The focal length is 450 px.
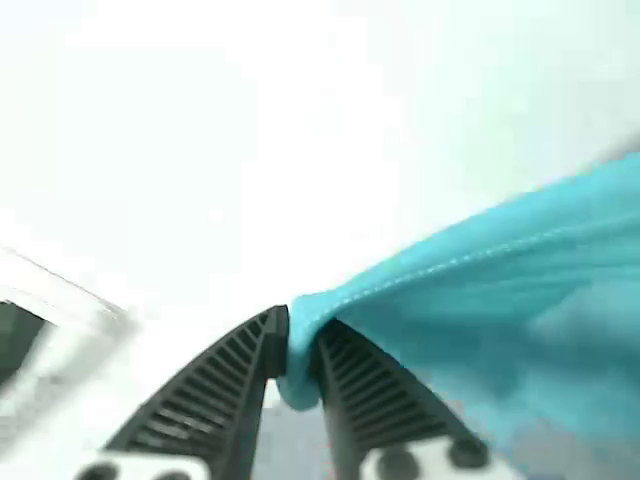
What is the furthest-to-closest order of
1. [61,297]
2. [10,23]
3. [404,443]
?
[61,297] → [10,23] → [404,443]

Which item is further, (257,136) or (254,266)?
(254,266)

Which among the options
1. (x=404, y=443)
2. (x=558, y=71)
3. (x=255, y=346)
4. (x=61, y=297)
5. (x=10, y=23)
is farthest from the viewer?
(x=61, y=297)

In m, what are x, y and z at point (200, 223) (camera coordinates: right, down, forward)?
(-0.125, -0.019, 0.478)

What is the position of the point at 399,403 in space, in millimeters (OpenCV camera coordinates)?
(16, 33, 91)

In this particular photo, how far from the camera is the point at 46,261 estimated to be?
1.564 feet

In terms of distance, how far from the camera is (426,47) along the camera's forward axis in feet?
1.349

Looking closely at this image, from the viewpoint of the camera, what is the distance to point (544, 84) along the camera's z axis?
0.443 m

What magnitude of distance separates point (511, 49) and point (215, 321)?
43.1 centimetres

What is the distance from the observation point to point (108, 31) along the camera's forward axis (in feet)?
1.208

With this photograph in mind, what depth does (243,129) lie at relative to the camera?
43.2cm

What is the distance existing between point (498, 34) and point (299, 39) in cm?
18.0

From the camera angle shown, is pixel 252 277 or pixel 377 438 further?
pixel 252 277

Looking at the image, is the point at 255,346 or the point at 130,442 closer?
the point at 130,442

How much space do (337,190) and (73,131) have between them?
25.5 centimetres

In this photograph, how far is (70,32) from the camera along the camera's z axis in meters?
0.365

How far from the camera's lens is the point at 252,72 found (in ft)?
1.325

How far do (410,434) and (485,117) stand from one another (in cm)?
43.1

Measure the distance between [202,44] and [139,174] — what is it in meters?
0.138

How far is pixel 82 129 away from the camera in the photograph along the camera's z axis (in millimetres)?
409

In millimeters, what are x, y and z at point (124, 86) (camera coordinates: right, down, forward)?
(-169, -135, 395)

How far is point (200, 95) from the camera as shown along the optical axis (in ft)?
1.340

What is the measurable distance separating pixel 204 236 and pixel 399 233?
0.716 ft
